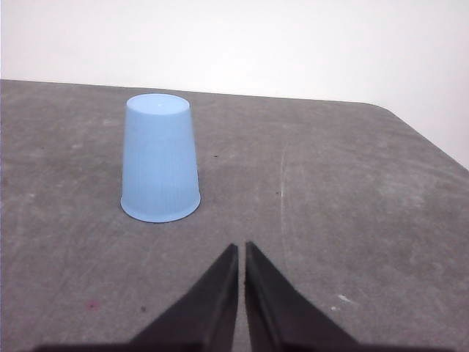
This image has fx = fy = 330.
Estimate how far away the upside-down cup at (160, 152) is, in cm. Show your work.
Physical span ≈ 12.5 cm
Opposite edges: (160, 94), (160, 222)
Span in the image = 222 - 94 = 128 px
Distance = focal length × physical span / span in the image = 330 × 12.5 / 128 = 32.2 cm
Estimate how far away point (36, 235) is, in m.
0.297
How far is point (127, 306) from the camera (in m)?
0.243
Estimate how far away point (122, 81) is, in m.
0.680
